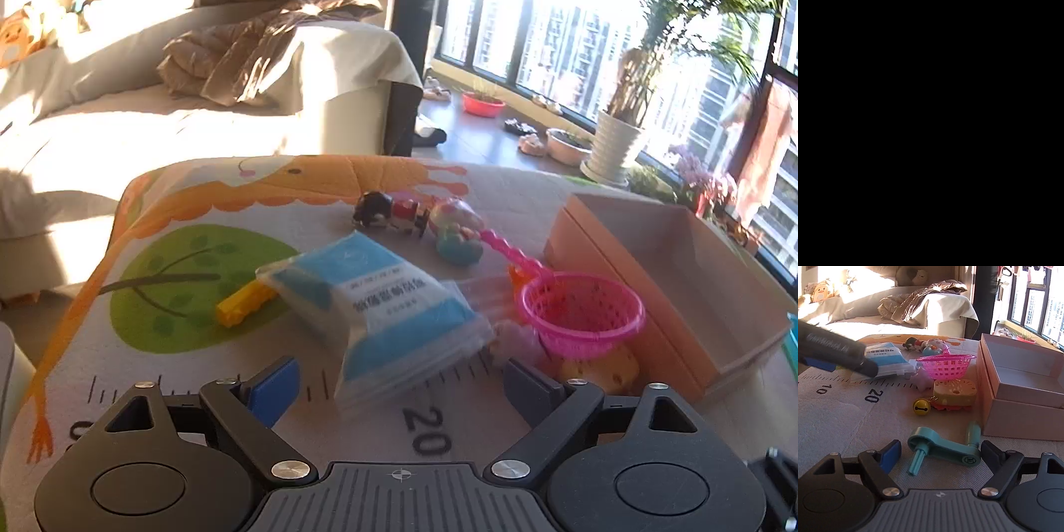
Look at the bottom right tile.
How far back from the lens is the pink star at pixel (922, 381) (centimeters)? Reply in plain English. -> The distance between the lens and the pink star at pixel (922, 381) is 24.0 cm.
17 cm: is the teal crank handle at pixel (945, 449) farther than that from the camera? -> No.
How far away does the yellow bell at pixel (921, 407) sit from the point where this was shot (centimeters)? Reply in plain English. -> In camera coordinates, the yellow bell at pixel (921, 407) has a depth of 19.9 cm.
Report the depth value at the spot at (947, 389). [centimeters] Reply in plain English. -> The range from the camera to the spot at (947, 389) is 20.6 cm.
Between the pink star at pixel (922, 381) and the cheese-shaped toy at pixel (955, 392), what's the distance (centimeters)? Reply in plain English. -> The 3D distance between the pink star at pixel (922, 381) and the cheese-shaped toy at pixel (955, 392) comes to 5.6 cm.
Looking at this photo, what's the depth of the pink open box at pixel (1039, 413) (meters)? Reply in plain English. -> The pink open box at pixel (1039, 413) lies at roughly 0.148 m from the camera.
